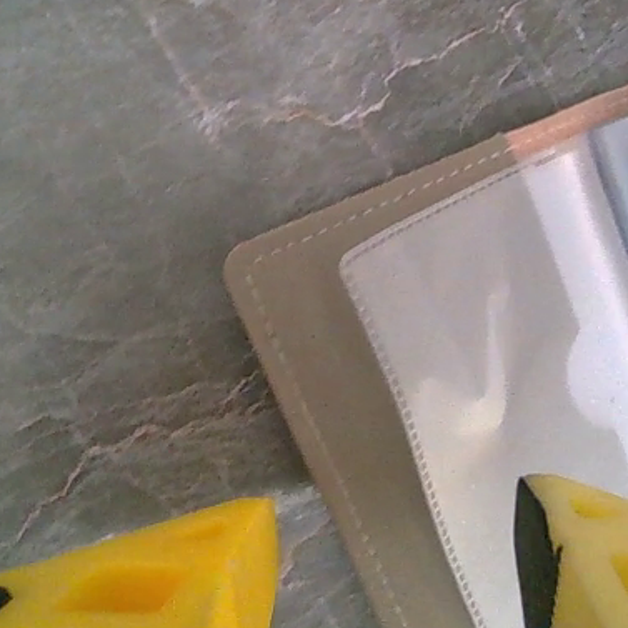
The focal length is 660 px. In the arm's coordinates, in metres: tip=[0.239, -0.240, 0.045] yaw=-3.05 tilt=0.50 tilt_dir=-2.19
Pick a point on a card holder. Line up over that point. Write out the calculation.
Card holder: pixel (612, 317)
Where the gripper would land: (335, 435)
Error right in the picture ≈ 0.059 m
Error up in the picture ≈ 0.020 m
Picture right, in the arm's axes = (cos(yaw), sin(yaw)) = (cos(-3.05), sin(-3.05)) = (-0.996, -0.091)
Picture up, in the arm's axes = (-sin(yaw), cos(yaw)) = (0.091, -0.996)
Move = error right × picture right + error up × picture up = 0.059 × (-0.996, -0.091) + 0.020 × (0.091, -0.996) = (-0.057, -0.025) m
Goal = tip + move = (0.239, -0.240) + (-0.057, -0.025) = (0.182, -0.265) m
Length of the move = √((-0.057)² + (-0.025)²) = 0.062 m
Lined up before moving (within 0.02 m)? 0.062 ≥ 0.02, so no
